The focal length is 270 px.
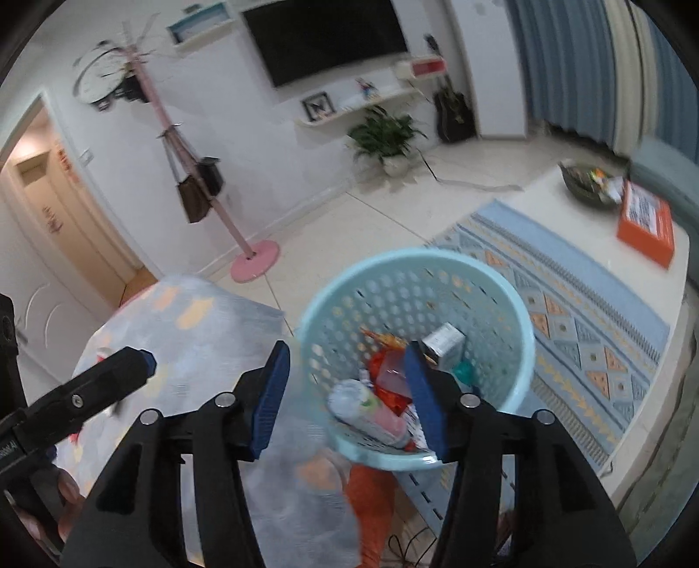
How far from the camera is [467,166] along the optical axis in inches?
66.86

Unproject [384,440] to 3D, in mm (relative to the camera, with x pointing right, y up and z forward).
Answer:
(48, -215, 325)

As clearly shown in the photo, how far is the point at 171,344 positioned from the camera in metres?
0.257

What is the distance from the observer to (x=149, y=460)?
43 mm

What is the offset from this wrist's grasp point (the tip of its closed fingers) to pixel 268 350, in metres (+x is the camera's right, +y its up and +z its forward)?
(-0.074, -0.023, 0.100)

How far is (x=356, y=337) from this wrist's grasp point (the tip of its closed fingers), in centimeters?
27.6

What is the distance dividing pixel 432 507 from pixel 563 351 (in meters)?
0.380

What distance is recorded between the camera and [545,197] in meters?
0.686

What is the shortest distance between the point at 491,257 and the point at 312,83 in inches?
61.32

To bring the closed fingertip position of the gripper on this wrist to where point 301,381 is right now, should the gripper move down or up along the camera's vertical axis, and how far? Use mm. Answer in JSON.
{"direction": "down", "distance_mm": 56}

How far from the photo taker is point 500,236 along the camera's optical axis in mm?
651

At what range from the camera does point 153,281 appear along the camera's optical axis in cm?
217.0

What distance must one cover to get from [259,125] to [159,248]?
41.30 inches

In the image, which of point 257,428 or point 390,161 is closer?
point 257,428

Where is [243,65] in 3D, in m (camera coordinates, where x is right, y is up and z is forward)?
(-0.635, 1.308, 1.114)

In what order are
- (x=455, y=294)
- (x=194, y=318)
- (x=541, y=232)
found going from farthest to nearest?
(x=541, y=232), (x=455, y=294), (x=194, y=318)

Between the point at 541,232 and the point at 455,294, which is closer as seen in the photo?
the point at 455,294

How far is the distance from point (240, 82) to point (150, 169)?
2.463 ft

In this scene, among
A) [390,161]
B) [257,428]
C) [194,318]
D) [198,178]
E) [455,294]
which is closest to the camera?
[257,428]

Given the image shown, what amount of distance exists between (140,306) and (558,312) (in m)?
0.803

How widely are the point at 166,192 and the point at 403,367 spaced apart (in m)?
1.693

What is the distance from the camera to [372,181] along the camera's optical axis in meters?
1.906

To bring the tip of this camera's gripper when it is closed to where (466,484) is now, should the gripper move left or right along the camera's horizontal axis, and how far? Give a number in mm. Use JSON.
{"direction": "right", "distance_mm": 26}

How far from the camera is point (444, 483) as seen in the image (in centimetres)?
33.5

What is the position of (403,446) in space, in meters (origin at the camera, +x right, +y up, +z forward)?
(0.077, -0.233, 0.332)

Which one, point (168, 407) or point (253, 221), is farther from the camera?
point (253, 221)

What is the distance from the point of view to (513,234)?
63.8 cm
